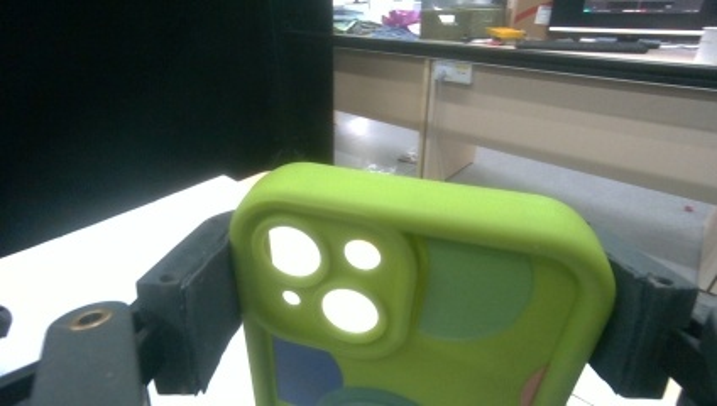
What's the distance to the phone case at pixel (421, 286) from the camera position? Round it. Close to 8 cm.
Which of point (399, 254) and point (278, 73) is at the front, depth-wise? Closer: point (399, 254)
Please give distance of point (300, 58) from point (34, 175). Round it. About 93 cm, straight-line.
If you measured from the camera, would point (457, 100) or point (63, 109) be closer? Point (63, 109) is nearer.
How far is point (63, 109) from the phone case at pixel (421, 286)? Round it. Straight line: 123 cm.
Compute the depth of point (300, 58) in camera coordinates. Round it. Depth: 144 cm.
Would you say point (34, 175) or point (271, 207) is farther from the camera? It would be point (34, 175).
